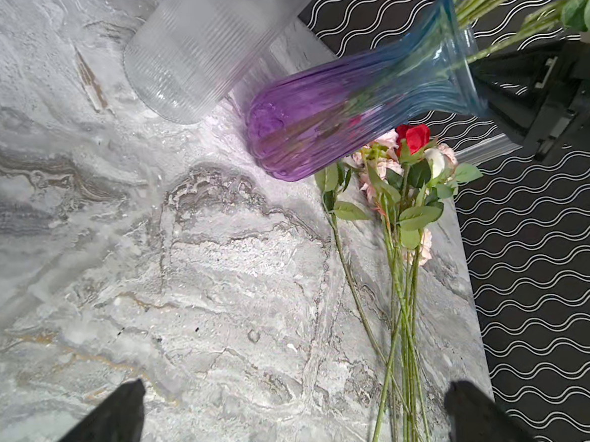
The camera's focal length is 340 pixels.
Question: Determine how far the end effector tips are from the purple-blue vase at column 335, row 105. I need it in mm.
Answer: 258 mm

